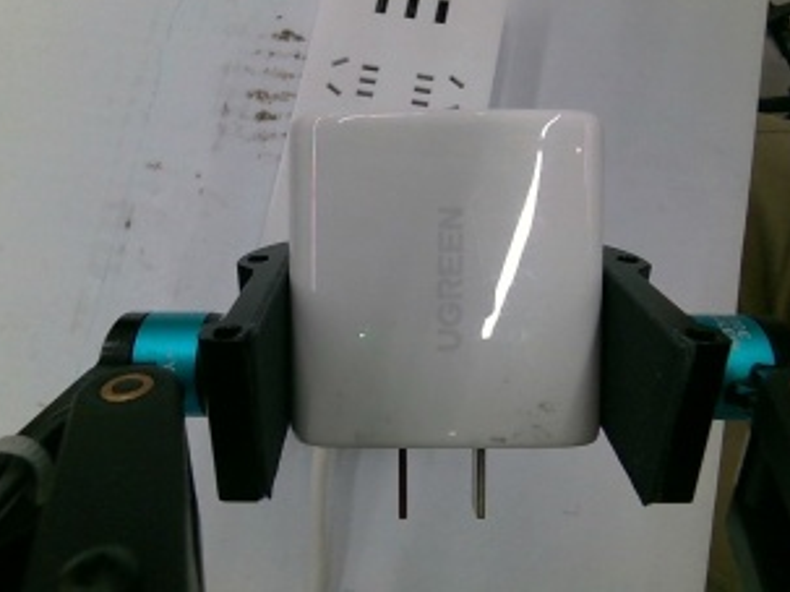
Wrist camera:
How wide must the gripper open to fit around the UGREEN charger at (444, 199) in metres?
0.051 meters.
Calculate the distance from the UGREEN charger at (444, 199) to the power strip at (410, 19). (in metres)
0.200 meters.
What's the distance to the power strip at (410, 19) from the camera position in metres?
0.260 meters.
